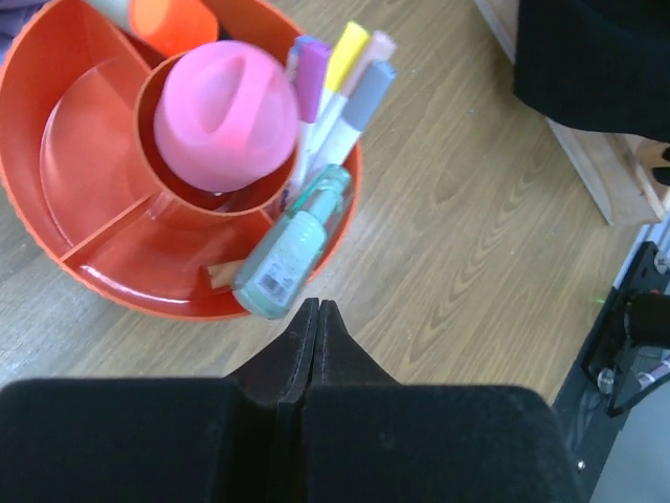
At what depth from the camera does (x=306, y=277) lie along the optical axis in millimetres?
182

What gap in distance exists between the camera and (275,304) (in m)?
0.168

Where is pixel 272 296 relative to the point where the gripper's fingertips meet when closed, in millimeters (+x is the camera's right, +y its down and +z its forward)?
(-20, -3, 18)

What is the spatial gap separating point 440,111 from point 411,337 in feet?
0.646

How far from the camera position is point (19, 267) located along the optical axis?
220mm

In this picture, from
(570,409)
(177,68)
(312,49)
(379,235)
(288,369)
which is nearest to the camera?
(288,369)

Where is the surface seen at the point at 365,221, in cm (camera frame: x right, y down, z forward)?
(2.2, -2.7, 32.3)

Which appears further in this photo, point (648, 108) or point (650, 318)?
point (650, 318)

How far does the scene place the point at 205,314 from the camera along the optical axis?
0.178 meters

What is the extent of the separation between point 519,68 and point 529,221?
0.146m

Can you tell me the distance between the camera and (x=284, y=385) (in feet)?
0.246

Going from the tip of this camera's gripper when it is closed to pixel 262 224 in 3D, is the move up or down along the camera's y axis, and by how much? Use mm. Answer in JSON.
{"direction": "up", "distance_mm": 34}

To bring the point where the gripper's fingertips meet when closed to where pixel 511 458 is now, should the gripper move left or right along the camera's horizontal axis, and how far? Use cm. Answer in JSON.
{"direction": "right", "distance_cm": 1.9}

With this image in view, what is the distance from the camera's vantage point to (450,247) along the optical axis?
1.191ft

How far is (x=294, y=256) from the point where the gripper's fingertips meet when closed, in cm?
3.5

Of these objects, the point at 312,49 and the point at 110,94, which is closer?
the point at 312,49

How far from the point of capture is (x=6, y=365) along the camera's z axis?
0.218 m

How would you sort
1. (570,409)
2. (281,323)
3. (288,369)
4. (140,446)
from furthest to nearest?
(570,409) → (281,323) → (288,369) → (140,446)

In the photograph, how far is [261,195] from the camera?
0.549 ft

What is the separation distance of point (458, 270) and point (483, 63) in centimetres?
19.6

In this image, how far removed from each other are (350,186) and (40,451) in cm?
18.7

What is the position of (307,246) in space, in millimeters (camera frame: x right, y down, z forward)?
(-13, -4, 181)

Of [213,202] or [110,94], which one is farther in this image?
[110,94]

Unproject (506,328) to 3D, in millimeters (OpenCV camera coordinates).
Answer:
(164, 70, 397)

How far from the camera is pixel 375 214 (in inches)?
12.84

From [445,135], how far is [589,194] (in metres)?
0.219

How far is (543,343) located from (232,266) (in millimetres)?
352
